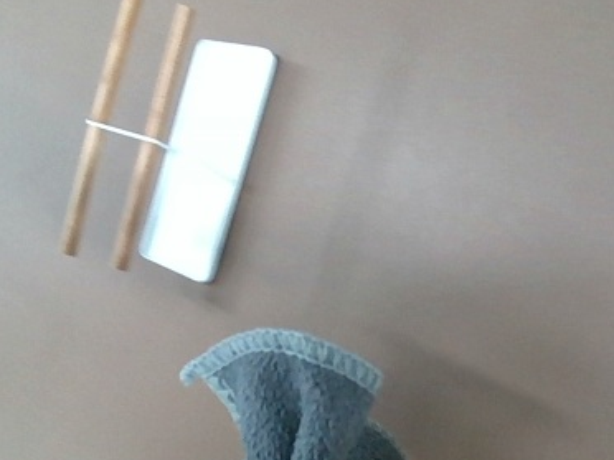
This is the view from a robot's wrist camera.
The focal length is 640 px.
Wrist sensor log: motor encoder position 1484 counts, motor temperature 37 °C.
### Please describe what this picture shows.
The picture shows a plain brownish surface with two wooden sticks, a white object with rounded corners, a thin white strand and a piece of grey cloth on it.

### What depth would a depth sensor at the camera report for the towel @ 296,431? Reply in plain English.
About 144 mm from the camera.

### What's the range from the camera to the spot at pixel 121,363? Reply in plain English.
About 709 mm from the camera.

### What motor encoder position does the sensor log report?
The reported motor encoder position is 1484 counts.

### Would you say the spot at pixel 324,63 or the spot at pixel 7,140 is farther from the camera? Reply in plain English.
That would be the spot at pixel 7,140.

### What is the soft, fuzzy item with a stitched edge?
A grey cloth or towel.

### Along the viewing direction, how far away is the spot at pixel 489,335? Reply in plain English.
478 mm.

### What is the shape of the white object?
A rectangle with rounded corners.

